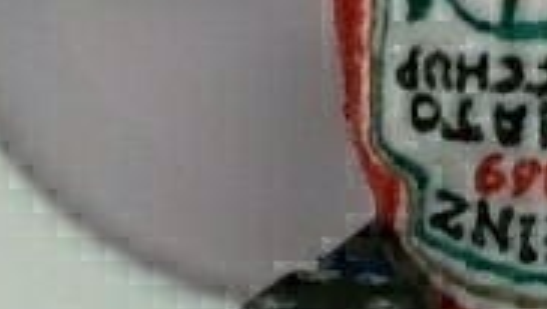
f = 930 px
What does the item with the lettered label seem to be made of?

It seems to be made of soft fabric, with the lettering looking stitched on.

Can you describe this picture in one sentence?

A red item with a white, green-edged Heinz tomato ketchup label, seen upside down, is next to a large round greyish surface, with something dark at the bottom edge.

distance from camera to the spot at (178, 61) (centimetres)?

25.6 cm.

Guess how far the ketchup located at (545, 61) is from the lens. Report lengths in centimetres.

12.8 cm.

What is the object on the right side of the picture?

It is a red Heinz tomato ketchup item, seen upside down.

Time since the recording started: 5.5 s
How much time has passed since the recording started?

5.5 seconds have passed since the recording started.

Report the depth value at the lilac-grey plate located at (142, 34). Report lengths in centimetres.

25.7 cm.

